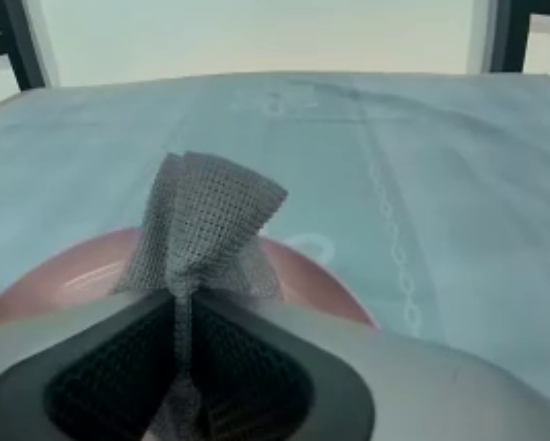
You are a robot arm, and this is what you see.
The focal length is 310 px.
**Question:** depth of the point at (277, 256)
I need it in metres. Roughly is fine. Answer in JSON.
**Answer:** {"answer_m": 0.23}

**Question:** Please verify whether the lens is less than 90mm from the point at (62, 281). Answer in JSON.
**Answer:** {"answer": false}

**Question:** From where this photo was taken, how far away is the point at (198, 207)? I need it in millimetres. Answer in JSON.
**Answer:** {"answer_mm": 107}

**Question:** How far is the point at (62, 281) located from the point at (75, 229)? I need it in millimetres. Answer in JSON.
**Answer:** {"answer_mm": 88}

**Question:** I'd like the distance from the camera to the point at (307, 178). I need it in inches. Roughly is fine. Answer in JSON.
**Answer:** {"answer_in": 13}

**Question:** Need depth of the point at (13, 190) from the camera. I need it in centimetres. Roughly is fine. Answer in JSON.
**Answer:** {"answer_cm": 31}

